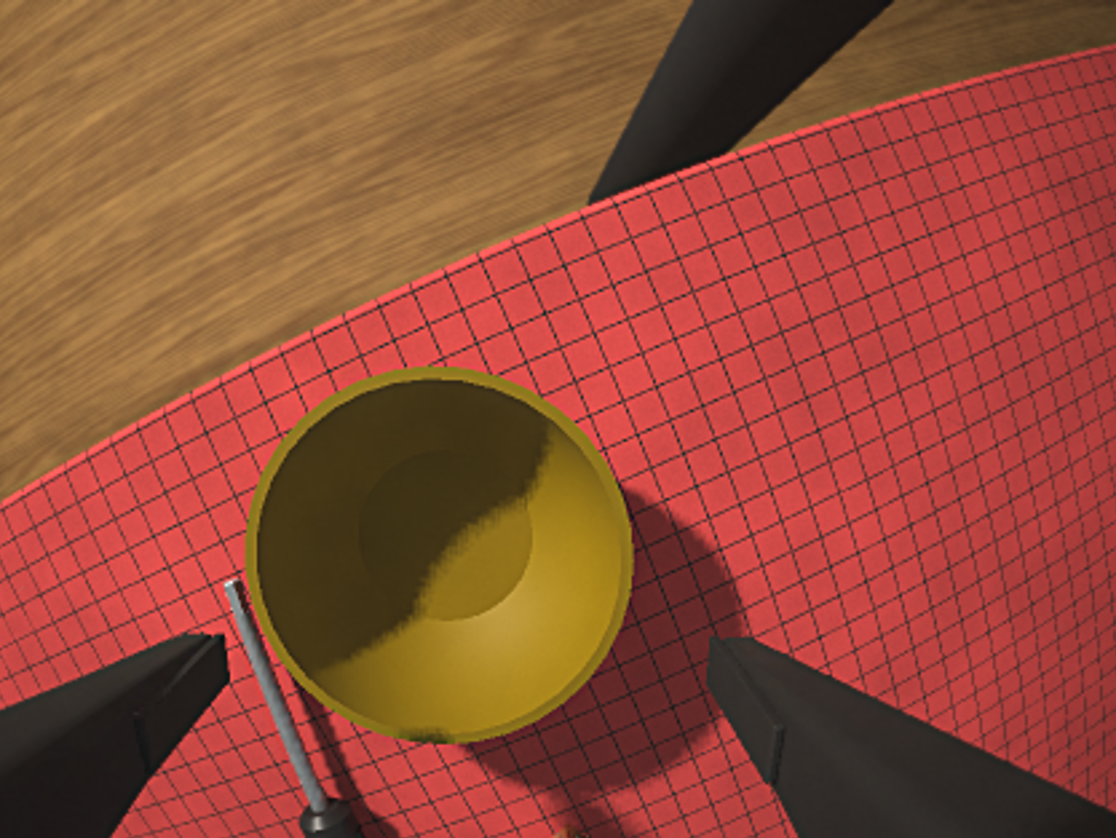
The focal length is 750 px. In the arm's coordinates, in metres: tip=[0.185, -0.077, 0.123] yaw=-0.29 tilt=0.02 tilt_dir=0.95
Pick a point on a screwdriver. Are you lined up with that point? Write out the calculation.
Screwdriver: at (322, 815)
Where the gripper would land: (474, 573)
Offset right in the image ≈ -0.048 m
Offset up in the image ≈ -0.076 m
Image right, in the arm's axes = (cos(yaw), sin(yaw)) = (cos(-0.29), sin(-0.29)) = (0.958, -0.286)
Image up, in the arm's axes = (-sin(yaw), cos(yaw)) = (0.286, 0.958)
Move = offset right × image right + offset up × image up = -0.048 × (0.958, -0.286) + (-0.076) × (0.286, 0.958) = (-0.068, -0.059) m
Target = tip + move = (0.185, -0.077) + (-0.068, -0.059) = (0.117, -0.136) m
Distance to move = √((-0.068)² + (-0.059)²) = 0.090 m
Lined up (within 0.02 m)? 0.090 ≥ 0.02, so no
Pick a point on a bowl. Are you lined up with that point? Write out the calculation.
Bowl: at (440, 555)
Where the gripper would land: (474, 573)
Offset right in the image ≈ -0.010 m
Offset up in the image ≈ 0.005 m
Image right, in the arm's axes = (cos(yaw), sin(yaw)) = (cos(-0.29), sin(-0.29)) = (0.958, -0.286)
Image up, in the arm's axes = (-sin(yaw), cos(yaw)) = (0.286, 0.958)
Move = offset right × image right + offset up × image up = -0.010 × (0.958, -0.286) + 0.005 × (0.286, 0.958) = (-0.008, 0.008) m
Target = tip + move = (0.185, -0.077) + (-0.008, 0.008) = (0.177, -0.069) m
Distance to move = √((-0.008)² + 0.008²) = 0.011 m
Lined up (within 0.02 m)? 0.011 < 0.02, so yes
